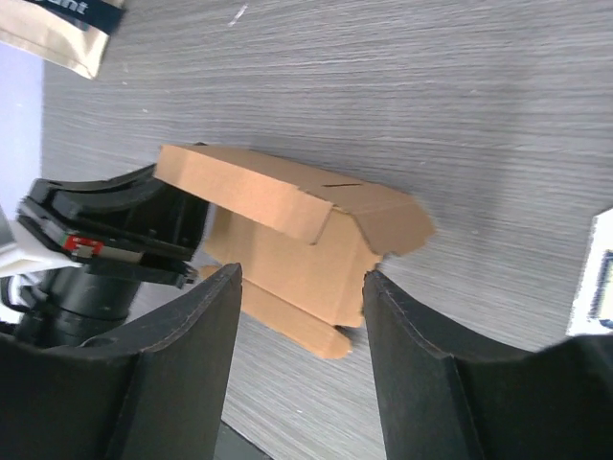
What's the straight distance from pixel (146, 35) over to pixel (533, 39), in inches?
14.8 inches

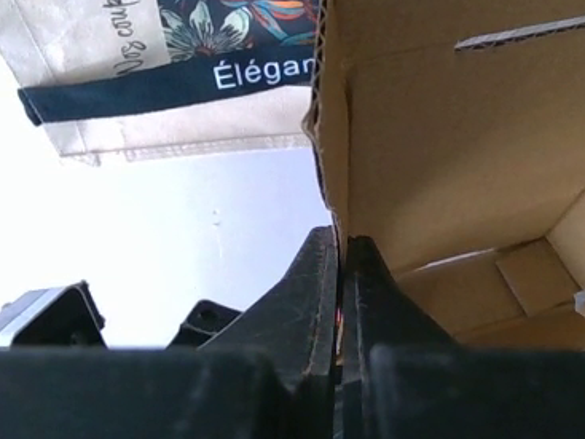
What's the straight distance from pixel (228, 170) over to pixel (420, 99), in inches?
24.6 inches

